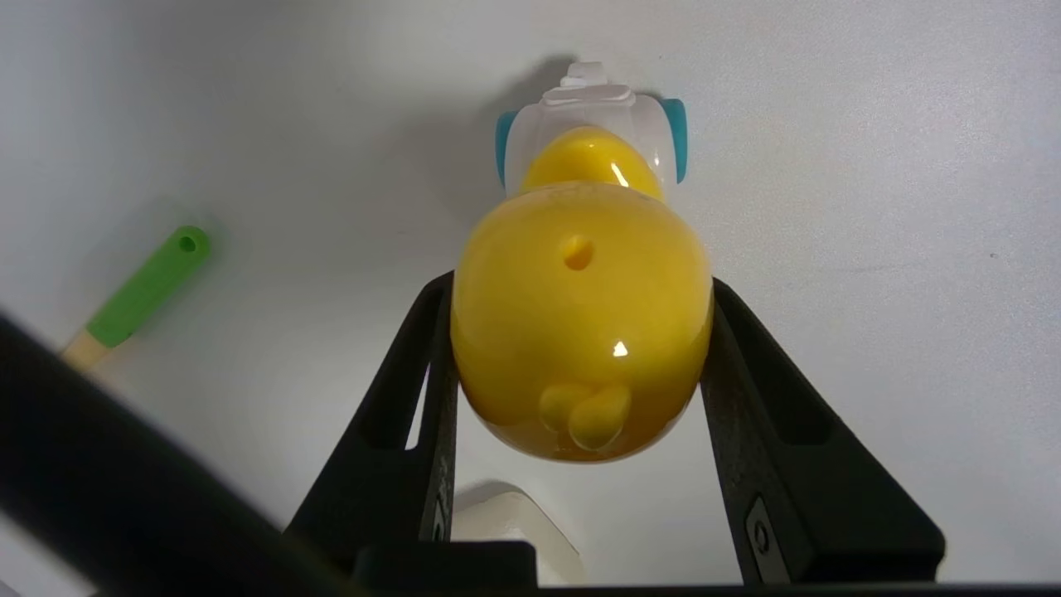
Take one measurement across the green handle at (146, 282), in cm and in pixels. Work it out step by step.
Real size ~ 1.5 cm
Opposite edges: (136, 272), (165, 300)
Size in pixels = sqrt((165 - 136)**2 + (300 - 272)**2) = 40 px
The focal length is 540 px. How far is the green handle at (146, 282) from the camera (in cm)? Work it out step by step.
Depth = focal length * real size / size in pixels = 540 * 1.5 / 40 = 20.2 cm
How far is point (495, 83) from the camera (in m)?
0.177
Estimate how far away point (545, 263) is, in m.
0.097
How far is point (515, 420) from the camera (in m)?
0.100
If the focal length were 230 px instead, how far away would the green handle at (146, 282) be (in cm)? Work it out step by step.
Depth = focal length * real size / size in pixels = 230 * 1.5 / 40 = 8.6 cm
